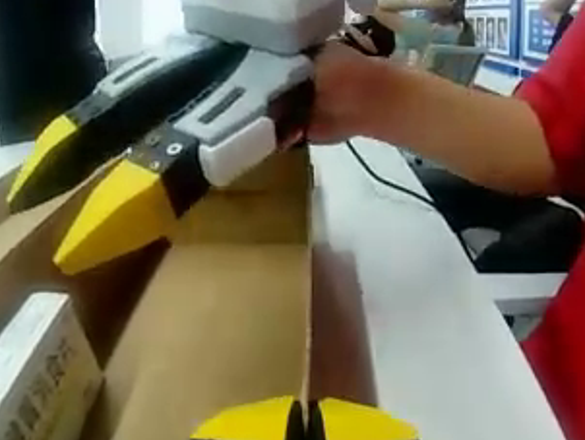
**Question:** What distance is the spot at pixel [467, 344] from the camera at, in cm?
**Answer:** 24.1 cm

**Question:** What distance is the spot at pixel [206, 146] from the camera at, in cm?
**Answer:** 15.4 cm

**Question:** What distance is the spot at pixel [473, 130] from the camera at, in cm?
**Answer:** 29.0 cm

**Question:** What distance is the spot at pixel [161, 227] from the camera at, in cm?
**Answer:** 15.7 cm

